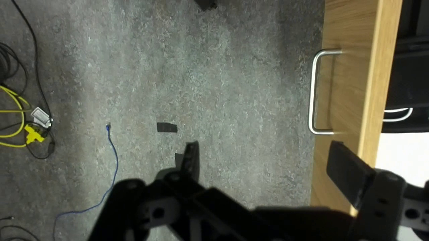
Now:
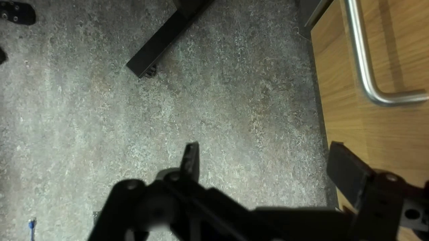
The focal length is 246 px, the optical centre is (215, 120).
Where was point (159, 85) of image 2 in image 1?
[218, 17]
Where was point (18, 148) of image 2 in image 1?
[89, 65]
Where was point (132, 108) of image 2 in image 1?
[191, 38]
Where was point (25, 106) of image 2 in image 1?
[92, 27]
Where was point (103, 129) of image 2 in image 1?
[164, 55]
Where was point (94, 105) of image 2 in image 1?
[156, 32]
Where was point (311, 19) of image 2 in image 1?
out of view
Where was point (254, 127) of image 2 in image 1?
[300, 66]
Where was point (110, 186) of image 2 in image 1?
[170, 104]
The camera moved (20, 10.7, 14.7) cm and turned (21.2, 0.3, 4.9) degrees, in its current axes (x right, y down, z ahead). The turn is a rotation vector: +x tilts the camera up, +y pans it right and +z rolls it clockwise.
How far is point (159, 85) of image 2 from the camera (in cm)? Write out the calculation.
In image 1: (218, 17)
Lens distortion: small
Corrected for the turn = (218, 17) rotated by (-21.2, -0.3, -4.9) degrees = (212, 114)
Disparity in x = 212 - 159 = 53 px
Pixels from centre = 212 - 215 = -3 px
Depth = (focal length × move right - pixels from centre × move ahead) / disparity = (246 × 20 - (-3) × 14.7) / 53 = (4920 - (-44.1)) / 53 = 4964.1 / 53 = 93.7 cm
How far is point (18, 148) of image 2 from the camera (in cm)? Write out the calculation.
In image 1: (89, 65)
Lens distortion: small
Corrected for the turn = (89, 65) rotated by (-21.2, -0.3, -4.9) degrees = (88, 168)
Disparity in x = 88 - 18 = 70 px
Pixels from centre = 88 - 215 = -127 px
Depth = (focal length × move right - pixels from centre × move ahead) / disparity = (246 × 20 - (-127) × 14.7) / 70 = (4920 - (-1866.9)) / 70 = 6786.9 / 70 = 97.0 cm
